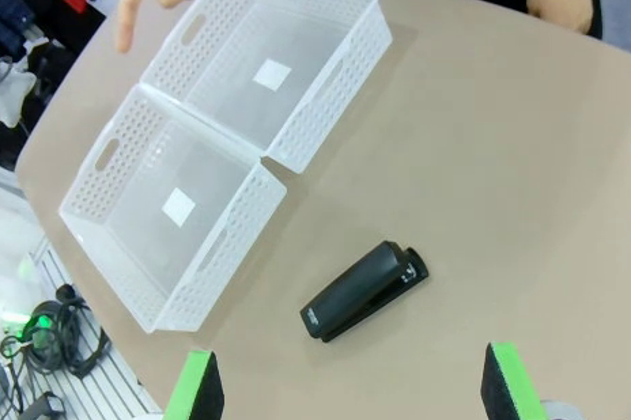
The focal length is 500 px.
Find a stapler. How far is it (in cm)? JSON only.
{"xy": [363, 292], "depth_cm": 42.2}
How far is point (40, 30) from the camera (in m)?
1.594
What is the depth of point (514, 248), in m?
0.416
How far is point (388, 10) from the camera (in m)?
0.571
